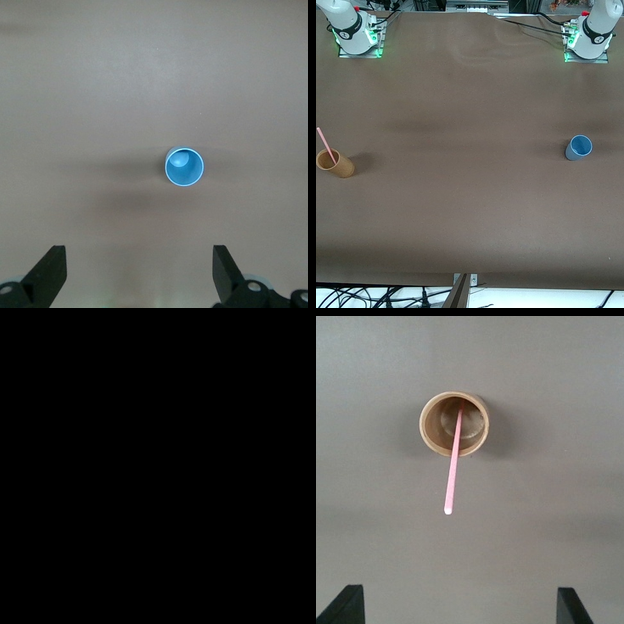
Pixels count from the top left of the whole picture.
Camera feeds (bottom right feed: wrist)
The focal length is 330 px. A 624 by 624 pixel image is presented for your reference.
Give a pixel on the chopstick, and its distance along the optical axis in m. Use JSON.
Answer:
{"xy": [453, 467], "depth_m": 0.391}

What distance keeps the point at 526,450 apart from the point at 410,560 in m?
0.28

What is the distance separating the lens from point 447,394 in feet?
1.30

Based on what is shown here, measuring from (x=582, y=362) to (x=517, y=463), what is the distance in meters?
0.18

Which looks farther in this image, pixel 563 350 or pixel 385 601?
pixel 385 601

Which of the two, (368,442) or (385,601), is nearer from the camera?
(368,442)

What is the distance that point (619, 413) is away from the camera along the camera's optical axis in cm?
49.6

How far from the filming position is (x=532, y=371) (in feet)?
1.62

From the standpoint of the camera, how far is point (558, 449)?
0.52 m

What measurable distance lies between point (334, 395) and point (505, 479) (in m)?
0.30

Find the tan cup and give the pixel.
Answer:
[453, 424]

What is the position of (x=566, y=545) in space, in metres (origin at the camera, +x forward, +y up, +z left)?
(0.552, -0.129, -0.166)

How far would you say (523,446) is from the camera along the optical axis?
520mm

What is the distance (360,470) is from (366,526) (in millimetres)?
98

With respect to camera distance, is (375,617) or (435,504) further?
(375,617)

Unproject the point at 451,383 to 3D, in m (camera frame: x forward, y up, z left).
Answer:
(0.508, 0.133, 0.028)

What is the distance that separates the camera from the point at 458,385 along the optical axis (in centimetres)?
50.8

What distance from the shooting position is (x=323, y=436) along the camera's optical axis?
0.55 m

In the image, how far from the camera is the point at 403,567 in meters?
0.59
